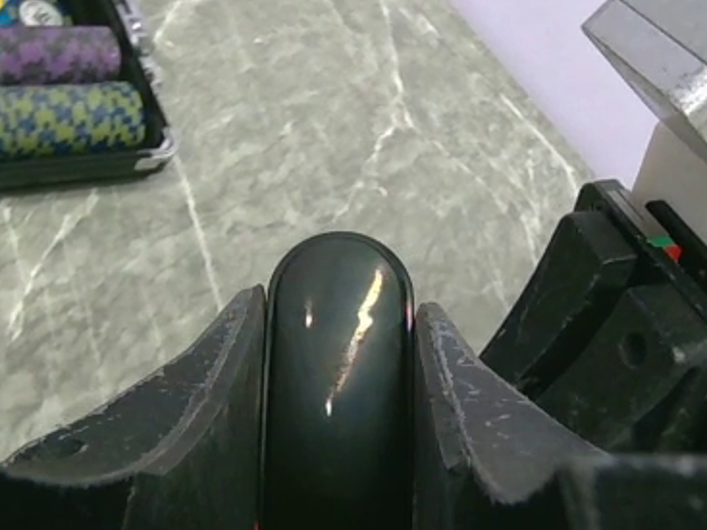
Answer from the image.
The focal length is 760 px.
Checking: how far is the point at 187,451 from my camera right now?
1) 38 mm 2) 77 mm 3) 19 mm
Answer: 2
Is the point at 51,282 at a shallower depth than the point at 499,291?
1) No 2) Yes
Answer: 2
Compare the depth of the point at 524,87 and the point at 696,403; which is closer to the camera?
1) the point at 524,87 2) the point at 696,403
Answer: 2
